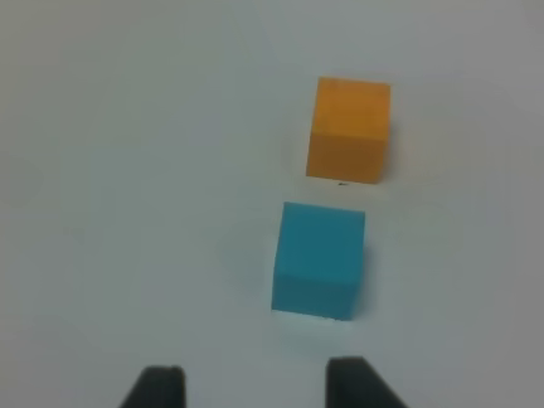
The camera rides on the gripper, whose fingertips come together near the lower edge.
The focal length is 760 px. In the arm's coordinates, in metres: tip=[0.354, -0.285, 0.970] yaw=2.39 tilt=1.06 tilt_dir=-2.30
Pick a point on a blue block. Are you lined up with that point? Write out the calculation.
Blue block: at (320, 260)
Going straight down, the gripper lands: below the image
Offset right in the image: about 0.036 m
Offset up in the image: about 0.152 m
Image right, in the arm's axes = (cos(yaw), sin(yaw)) = (cos(2.39), sin(2.39)) = (-0.731, 0.683)
Image up, in the arm's axes = (-sin(yaw), cos(yaw)) = (-0.683, -0.731)
Move = offset right * image right + offset up * image up = 0.036 * (-0.731, 0.683) + 0.152 * (-0.683, -0.731) = (-0.130, -0.087) m
Goal = tip + move = (0.354, -0.285) + (-0.130, -0.087) = (0.224, -0.372) m
Length of the move = sqrt((-0.130)^2 + (-0.087)^2) = 0.156 m
Lined up (within 0.02 m)? 0.156 >= 0.02, so no
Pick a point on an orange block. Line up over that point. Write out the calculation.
Orange block: at (349, 129)
Going straight down, the gripper lands: below the image
Offset right in the image: about 0.058 m
Offset up in the image: about 0.234 m
Image right, in the arm's axes = (cos(yaw), sin(yaw)) = (cos(2.39), sin(2.39)) = (-0.731, 0.683)
Image up, in the arm's axes = (-sin(yaw), cos(yaw)) = (-0.683, -0.731)
Move = offset right * image right + offset up * image up = 0.058 * (-0.731, 0.683) + 0.234 * (-0.683, -0.731) = (-0.202, -0.131) m
Goal = tip + move = (0.354, -0.285) + (-0.202, -0.131) = (0.152, -0.416) m
Length of the move = sqrt((-0.202)^2 + (-0.131)^2) = 0.241 m
Lined up before the move (within 0.02 m)? 0.241 >= 0.02, so no
